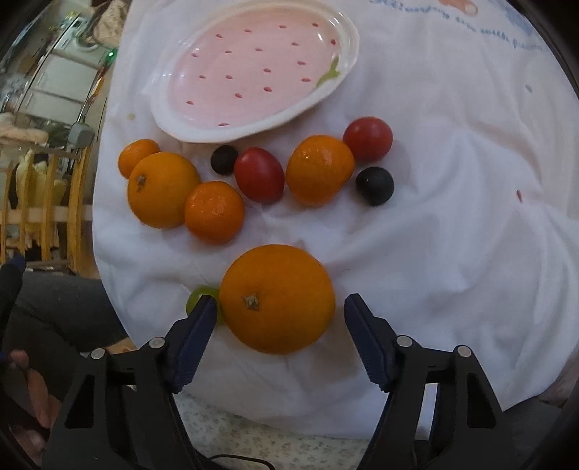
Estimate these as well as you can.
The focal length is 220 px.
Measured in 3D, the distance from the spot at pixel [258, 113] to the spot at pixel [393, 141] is 4.1 inches.
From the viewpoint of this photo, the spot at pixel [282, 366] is 5.3 inches away.
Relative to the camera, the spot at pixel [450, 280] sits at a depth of 3.9 inches.
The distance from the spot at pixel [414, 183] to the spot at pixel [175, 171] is 6.4 inches.
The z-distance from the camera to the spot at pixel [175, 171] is 5.6 inches.
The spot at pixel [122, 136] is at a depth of 7.3 inches.
